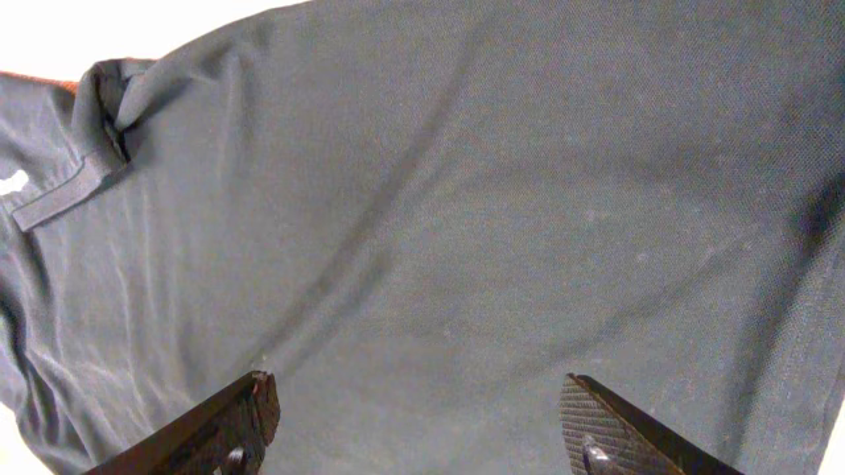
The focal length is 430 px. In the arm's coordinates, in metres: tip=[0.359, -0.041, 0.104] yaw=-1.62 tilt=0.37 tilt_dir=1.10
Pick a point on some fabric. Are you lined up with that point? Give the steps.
Fabric: pixel (424, 205)
Spot straight below the gripper: (503, 247)
Offset right in the picture ≈ -0.040 m
Offset up in the picture ≈ 0.017 m
Picture right, in the arm's axes = (cos(yaw), sin(yaw)) = (cos(-1.62), sin(-1.62)) = (-0.049, -0.999)
Picture up, in the arm's axes = (-sin(yaw), cos(yaw)) = (0.999, -0.049)
Move = offset right × picture right + offset up × picture up = -0.040 × (-0.049, -0.999) + 0.017 × (0.999, -0.049) = (0.019, 0.039) m
New position = tip + move = (0.359, -0.041) + (0.019, 0.039) = (0.378, -0.002) m
Distance to move = √(0.019² + 0.039²) = 0.043 m
Lined up (within 0.02 m)? 0.043 ≥ 0.02, so no
